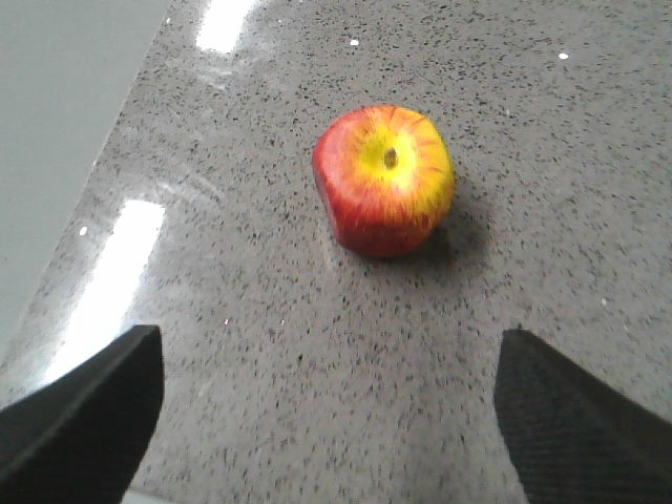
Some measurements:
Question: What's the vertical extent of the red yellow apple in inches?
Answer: 2.6 inches

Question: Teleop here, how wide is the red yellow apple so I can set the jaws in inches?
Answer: 2.5 inches

